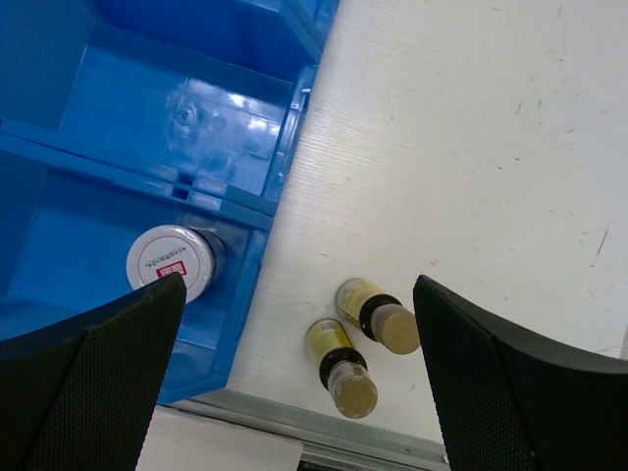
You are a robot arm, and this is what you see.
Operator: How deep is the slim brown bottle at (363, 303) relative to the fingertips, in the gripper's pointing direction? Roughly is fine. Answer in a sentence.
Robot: Along the tool axis, the slim brown bottle at (363, 303) sits beyond the tool tip by 7 centimeters.
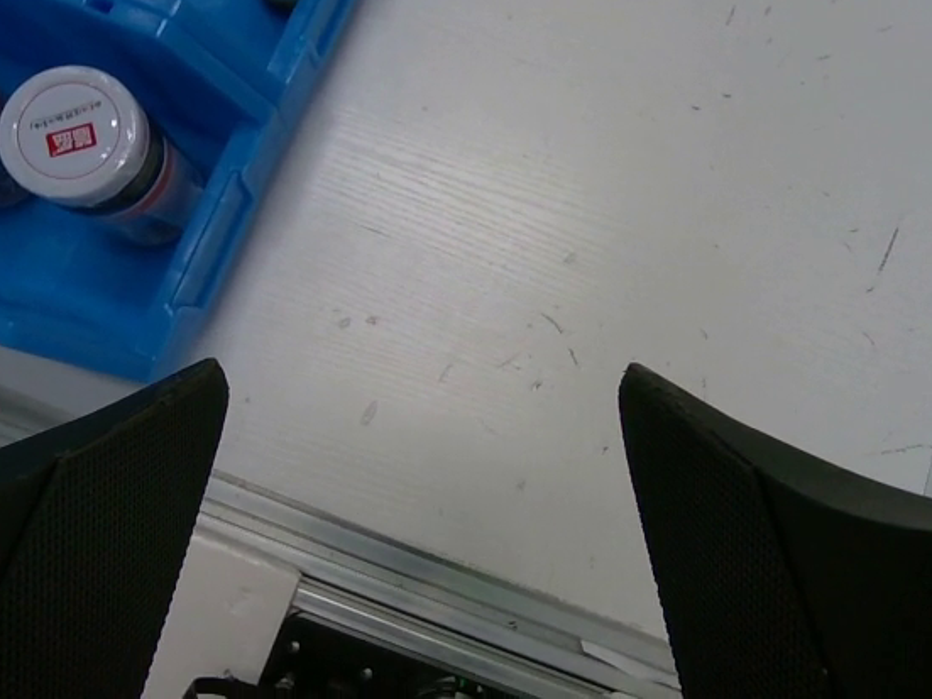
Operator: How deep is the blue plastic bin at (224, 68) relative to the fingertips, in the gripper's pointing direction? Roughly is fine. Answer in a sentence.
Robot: Along the tool axis, the blue plastic bin at (224, 68) sits beyond the tool tip by 19 centimeters.
